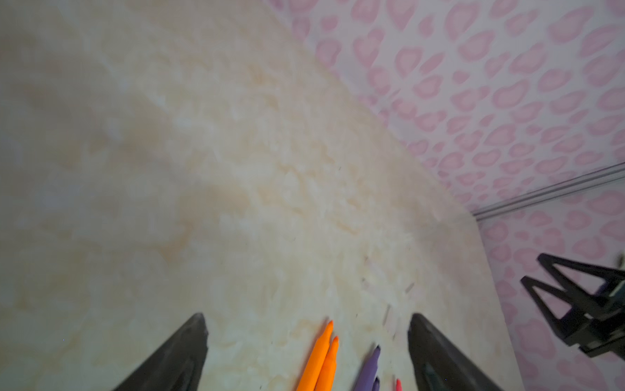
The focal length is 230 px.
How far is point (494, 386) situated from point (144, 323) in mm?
216

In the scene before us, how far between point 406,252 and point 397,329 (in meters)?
0.141

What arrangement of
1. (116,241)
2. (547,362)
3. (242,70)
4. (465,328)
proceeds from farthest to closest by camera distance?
(547,362), (465,328), (242,70), (116,241)

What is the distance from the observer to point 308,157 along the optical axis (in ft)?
1.232

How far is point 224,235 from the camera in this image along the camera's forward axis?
0.243 metres

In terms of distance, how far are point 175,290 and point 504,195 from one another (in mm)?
1003

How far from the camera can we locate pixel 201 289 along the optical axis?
0.212 metres

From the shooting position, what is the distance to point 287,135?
0.363m

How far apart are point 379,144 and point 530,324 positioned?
66.6 cm

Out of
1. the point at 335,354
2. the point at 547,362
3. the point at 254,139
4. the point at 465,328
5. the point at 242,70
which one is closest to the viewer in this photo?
the point at 335,354

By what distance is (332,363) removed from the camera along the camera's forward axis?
260 millimetres

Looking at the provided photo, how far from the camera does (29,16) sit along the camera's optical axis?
19.9 centimetres

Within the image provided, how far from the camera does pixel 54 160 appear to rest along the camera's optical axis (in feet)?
0.581

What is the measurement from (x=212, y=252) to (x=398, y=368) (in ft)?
0.987

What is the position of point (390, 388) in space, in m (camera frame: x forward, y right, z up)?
(0.314, 0.102, -0.237)

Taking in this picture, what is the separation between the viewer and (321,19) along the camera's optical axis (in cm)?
50.1

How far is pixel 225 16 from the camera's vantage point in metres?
0.371

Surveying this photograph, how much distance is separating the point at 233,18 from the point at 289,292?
1.347ft

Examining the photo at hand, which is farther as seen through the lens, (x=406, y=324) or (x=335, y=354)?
(x=406, y=324)

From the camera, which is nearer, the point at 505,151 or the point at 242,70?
the point at 242,70

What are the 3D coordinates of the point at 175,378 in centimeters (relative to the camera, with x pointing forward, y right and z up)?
(7.2, -4.3, -5.3)

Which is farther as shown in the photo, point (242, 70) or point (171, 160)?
point (242, 70)

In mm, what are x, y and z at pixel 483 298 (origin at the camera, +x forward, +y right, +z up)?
(627, 446, -251)
